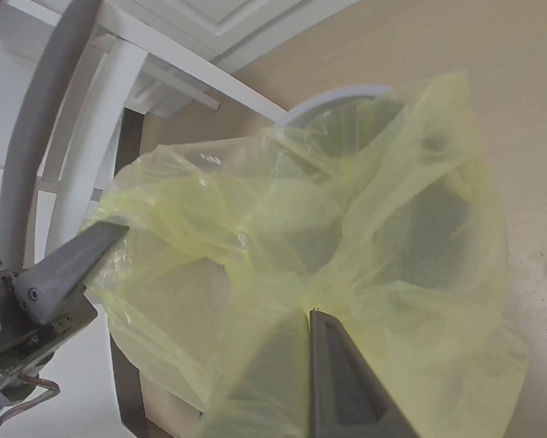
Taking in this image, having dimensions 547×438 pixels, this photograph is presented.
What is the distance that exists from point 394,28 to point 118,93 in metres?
0.493

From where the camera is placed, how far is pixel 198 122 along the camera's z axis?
0.802 meters

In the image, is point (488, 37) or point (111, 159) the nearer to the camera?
point (488, 37)

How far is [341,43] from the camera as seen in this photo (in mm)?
501

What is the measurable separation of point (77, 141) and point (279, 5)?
0.485 meters

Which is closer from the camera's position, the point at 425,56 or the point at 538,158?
the point at 538,158

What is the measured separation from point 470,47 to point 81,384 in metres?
1.307

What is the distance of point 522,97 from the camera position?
28.7 centimetres

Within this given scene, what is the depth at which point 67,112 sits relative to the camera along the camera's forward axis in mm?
242

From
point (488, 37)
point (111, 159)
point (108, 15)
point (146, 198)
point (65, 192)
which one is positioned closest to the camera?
point (146, 198)

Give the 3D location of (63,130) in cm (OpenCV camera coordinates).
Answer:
(-22.5, -8.4, 24.8)

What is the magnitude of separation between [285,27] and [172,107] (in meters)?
0.490

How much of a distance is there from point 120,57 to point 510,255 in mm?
535

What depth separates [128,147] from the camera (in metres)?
1.022

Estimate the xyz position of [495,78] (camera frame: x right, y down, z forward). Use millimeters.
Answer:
(342, -206, 312)

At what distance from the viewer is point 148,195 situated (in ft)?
0.454

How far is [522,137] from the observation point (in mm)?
290

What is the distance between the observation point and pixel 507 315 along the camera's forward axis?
0.967ft

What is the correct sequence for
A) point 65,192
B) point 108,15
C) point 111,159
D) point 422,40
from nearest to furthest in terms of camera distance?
point 108,15 < point 65,192 < point 422,40 < point 111,159

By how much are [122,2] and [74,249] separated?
59.4cm

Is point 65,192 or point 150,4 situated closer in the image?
point 65,192

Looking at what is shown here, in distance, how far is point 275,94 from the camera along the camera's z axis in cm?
60.7

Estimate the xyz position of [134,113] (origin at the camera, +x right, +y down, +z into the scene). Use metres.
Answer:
(-0.589, -0.419, 1.050)
